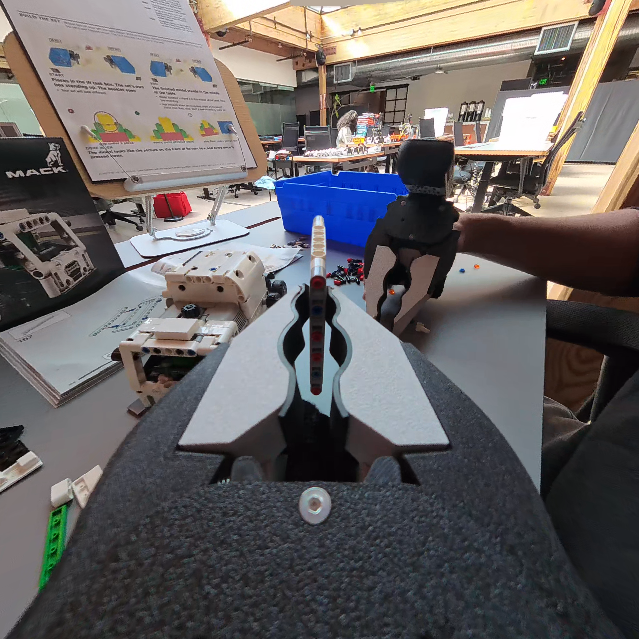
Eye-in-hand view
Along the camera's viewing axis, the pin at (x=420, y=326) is 29.8 cm out.
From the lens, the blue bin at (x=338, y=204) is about 49.6 cm away.
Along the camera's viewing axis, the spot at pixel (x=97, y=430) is 21.0 cm out.
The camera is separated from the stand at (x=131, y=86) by 43.6 cm.
